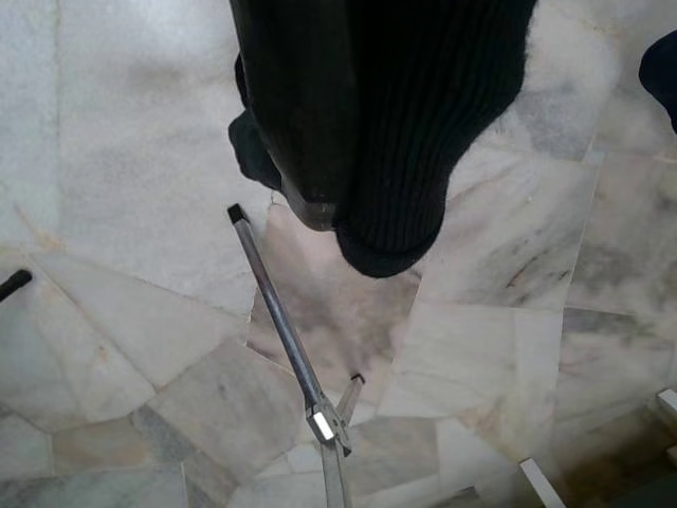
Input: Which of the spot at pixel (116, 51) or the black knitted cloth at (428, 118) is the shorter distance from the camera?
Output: the black knitted cloth at (428, 118)
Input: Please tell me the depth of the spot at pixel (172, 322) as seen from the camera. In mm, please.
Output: 766 millimeters
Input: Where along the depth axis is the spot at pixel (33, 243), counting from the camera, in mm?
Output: 665 millimeters
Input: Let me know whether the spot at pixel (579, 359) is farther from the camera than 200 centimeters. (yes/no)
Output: no
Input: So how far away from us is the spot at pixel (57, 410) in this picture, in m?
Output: 0.807 meters
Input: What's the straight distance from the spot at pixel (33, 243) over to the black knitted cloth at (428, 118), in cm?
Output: 78.5 centimeters
